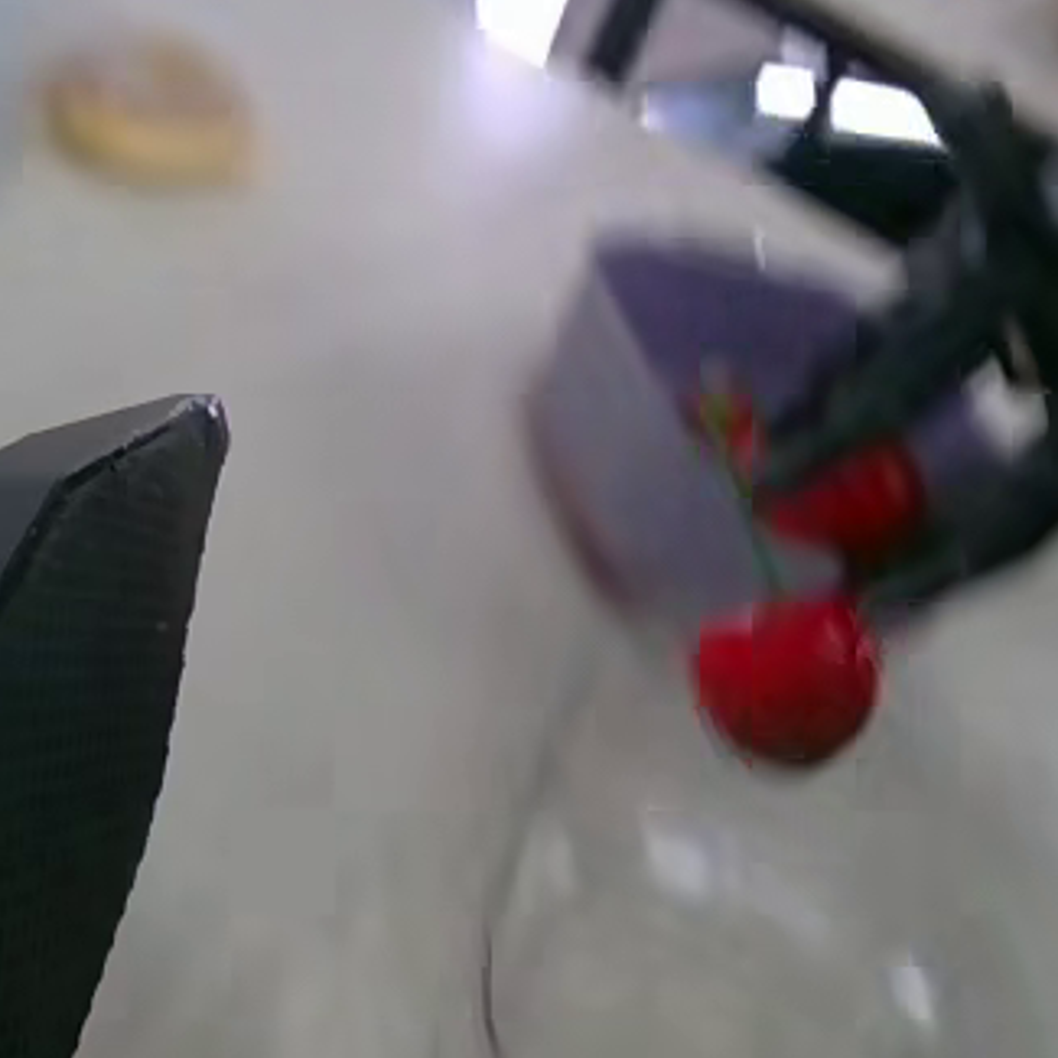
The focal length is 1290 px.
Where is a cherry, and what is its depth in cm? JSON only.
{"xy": [786, 668], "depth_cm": 21.3}
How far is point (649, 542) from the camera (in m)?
0.389
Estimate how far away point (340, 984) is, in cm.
26.6
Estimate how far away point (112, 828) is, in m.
0.075
